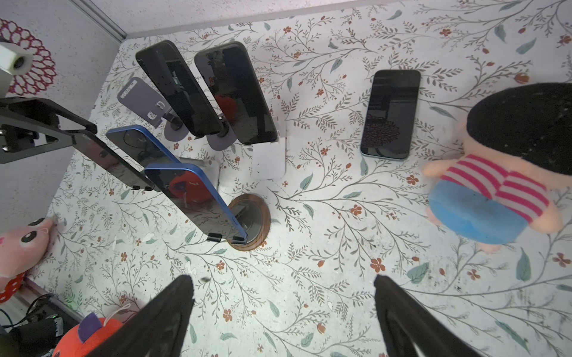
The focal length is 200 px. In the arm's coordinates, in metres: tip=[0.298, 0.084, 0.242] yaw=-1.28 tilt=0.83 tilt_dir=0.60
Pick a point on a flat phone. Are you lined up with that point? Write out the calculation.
Flat phone: at (390, 114)
Spot straight below the gripper: (331, 255)
Error right in the picture: about 0.110 m
Error up in the picture: about 0.201 m
Picture right, in the arm's axes = (cos(yaw), sin(yaw)) = (cos(-1.28), sin(-1.28)) = (0.287, -0.958)
Picture up, in the arm's axes = (-sin(yaw), cos(yaw)) = (0.958, 0.287)
Move = error right * picture right + error up * picture up = 0.110 * (0.287, -0.958) + 0.201 * (0.958, 0.287) = (0.224, -0.048) m
New position = tip + move = (0.298, 0.084) + (0.224, -0.048) = (0.522, 0.036) m
Distance to move = sqrt(0.224^2 + (-0.048)^2) = 0.229 m
Lined up (within 0.02 m)? 0.229 >= 0.02, so no
